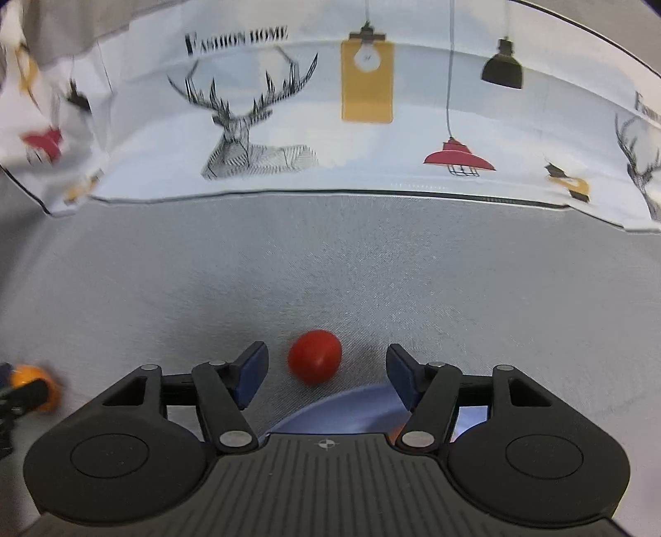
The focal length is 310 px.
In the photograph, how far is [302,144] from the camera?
31.1cm

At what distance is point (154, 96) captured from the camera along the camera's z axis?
311 mm

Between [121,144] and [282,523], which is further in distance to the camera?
[121,144]

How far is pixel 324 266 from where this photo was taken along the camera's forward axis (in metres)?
0.225

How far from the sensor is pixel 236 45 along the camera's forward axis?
277 millimetres

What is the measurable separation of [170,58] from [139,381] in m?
0.390

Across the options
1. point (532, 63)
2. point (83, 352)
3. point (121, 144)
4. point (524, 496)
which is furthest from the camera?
point (121, 144)

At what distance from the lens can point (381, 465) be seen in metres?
0.049

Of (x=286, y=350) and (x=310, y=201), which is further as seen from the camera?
(x=310, y=201)

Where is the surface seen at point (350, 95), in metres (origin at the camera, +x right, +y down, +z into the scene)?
(0.025, -0.213, 0.316)

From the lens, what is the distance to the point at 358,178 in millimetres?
277

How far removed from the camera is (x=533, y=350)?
17.7 centimetres

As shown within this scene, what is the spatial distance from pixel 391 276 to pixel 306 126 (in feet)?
0.703

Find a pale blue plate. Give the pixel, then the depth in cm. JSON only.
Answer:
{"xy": [331, 413], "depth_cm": 15.1}

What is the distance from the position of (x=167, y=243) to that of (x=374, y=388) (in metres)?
0.209

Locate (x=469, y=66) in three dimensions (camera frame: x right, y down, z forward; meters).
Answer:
(0.164, -0.246, 0.269)

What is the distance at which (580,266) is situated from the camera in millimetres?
211

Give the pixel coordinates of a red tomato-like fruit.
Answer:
(315,362)

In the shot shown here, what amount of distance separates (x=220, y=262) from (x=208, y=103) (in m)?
0.246
